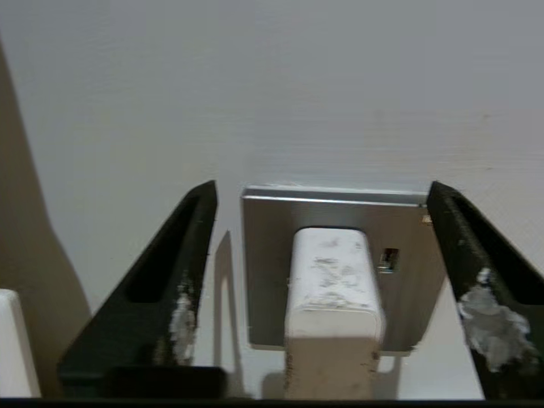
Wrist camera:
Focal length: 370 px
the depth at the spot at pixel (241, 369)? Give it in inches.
8.3in
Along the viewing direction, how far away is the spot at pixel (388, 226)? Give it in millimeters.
149mm
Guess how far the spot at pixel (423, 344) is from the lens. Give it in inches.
7.6in
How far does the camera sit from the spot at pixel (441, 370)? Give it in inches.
7.9in
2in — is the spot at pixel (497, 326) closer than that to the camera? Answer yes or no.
no
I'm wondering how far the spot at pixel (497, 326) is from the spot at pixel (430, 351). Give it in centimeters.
13.6cm
